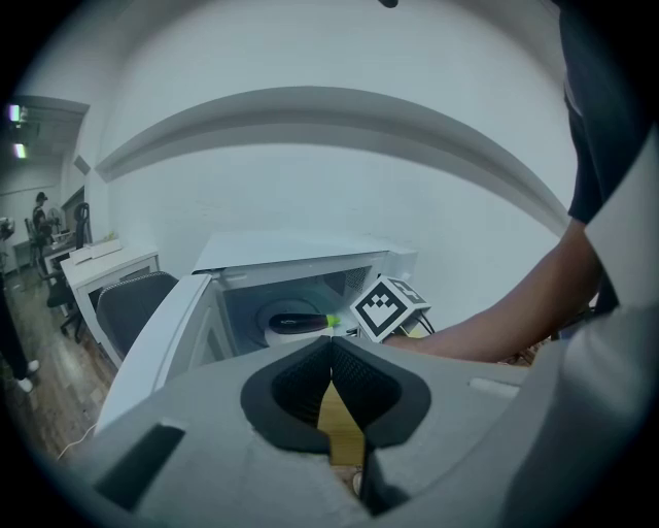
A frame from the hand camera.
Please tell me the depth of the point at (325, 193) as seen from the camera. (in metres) About 0.583 m
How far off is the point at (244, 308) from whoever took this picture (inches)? About 15.4 in
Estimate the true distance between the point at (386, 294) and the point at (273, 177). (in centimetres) About 61.6 cm
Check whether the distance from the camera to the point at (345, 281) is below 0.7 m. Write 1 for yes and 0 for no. 1
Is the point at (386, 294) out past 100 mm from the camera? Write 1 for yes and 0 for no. 1
